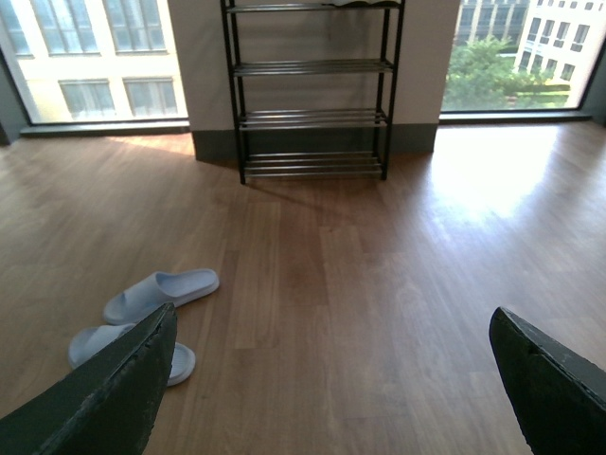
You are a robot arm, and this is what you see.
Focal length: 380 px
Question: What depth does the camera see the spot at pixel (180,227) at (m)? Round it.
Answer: 1.08 m

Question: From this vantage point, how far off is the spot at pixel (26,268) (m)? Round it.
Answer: 0.92 m

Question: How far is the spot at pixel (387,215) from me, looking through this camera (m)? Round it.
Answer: 1.13 m

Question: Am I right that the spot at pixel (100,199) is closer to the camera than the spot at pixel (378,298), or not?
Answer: nope

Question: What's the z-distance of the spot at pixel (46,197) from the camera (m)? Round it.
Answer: 1.24 m

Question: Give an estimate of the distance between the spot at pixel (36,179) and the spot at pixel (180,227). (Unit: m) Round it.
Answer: 0.72 m

